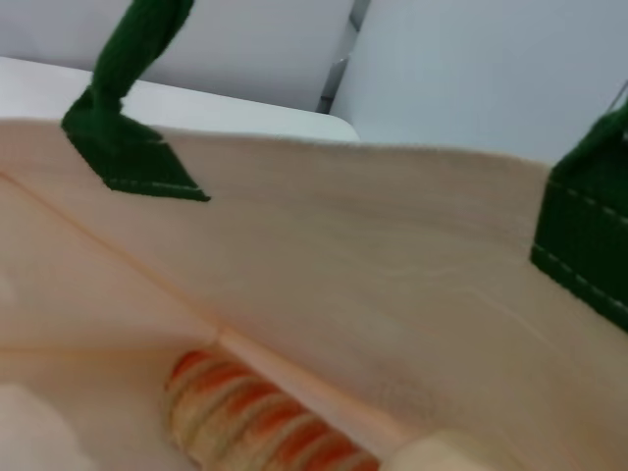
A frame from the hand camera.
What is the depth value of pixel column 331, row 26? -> roughly 0.634 m
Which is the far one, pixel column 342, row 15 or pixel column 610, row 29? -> pixel column 342, row 15
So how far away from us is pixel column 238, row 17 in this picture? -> roughly 0.595 m
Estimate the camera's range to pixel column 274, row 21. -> roughly 0.609 m
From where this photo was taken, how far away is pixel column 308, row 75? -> roughly 0.669 m
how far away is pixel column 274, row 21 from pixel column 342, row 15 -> roughly 0.074 m
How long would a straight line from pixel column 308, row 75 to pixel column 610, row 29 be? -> roughly 0.345 m
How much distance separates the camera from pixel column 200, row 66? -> roughly 0.616 m
